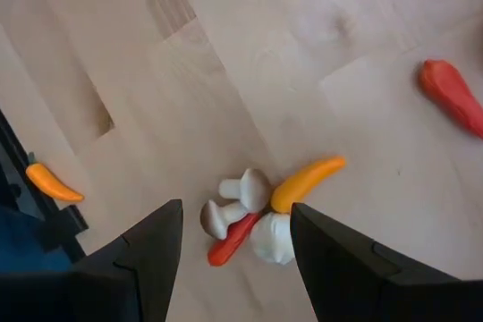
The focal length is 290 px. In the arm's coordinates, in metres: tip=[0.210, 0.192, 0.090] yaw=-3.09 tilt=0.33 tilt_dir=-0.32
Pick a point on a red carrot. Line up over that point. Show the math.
Red carrot: at (459, 99)
Where the gripper would land: (271, 158)
Error right in the picture ≈ 0.099 m
Error up in the picture ≈ 0.042 m
Picture right, in the arm's axes = (cos(yaw), sin(yaw)) = (cos(-3.09), sin(-3.09)) = (-0.999, -0.052)
Picture up, in the arm's axes = (-sin(yaw), cos(yaw)) = (0.052, -0.999)
Move = error right × picture right + error up × picture up = 0.099 × (-0.999, -0.052) + 0.042 × (0.052, -0.999) = (-0.097, -0.047) m
New position = tip + move = (0.210, 0.192) + (-0.097, -0.047) = (0.113, 0.145) m
Length of the move = √((-0.097)² + (-0.047)²) = 0.108 m
Lined up before moving (within 0.02 m)? 0.108 ≥ 0.02, so no
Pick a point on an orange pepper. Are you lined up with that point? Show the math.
Orange pepper: at (305, 182)
Where the gripper would land: (271, 158)
Error right in the picture ≈ 0.023 m
Error up in the picture ≈ -0.011 m
Picture right, in the arm's axes = (cos(yaw), sin(yaw)) = (cos(-3.09), sin(-3.09)) = (-0.999, -0.052)
Picture up, in the arm's axes = (-sin(yaw), cos(yaw)) = (0.052, -0.999)
Move = error right × picture right + error up × picture up = 0.023 × (-0.999, -0.052) + (-0.011) × (0.052, -0.999) = (-0.024, 0.010) m
New position = tip + move = (0.210, 0.192) + (-0.024, 0.010) = (0.186, 0.202) m
Length of the move = √((-0.024)² + 0.010²) = 0.026 m
Lined up (within 0.02 m)? 0.026 ≥ 0.02, so no
